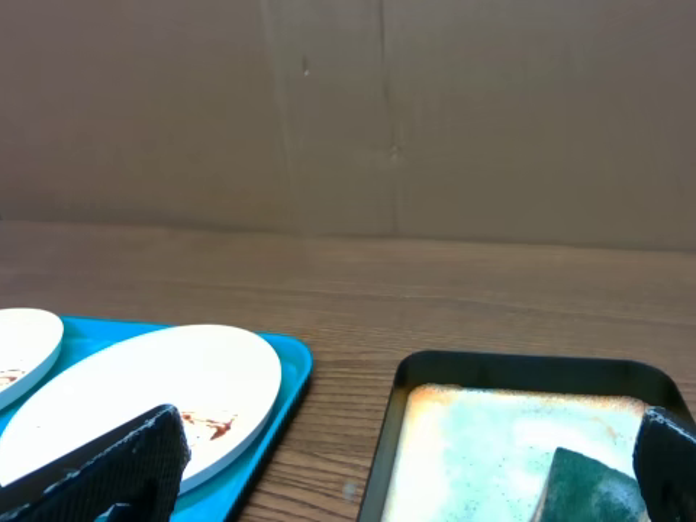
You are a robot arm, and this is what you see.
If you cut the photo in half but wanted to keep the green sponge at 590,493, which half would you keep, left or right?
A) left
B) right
B
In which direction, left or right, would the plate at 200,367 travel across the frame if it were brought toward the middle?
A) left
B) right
B
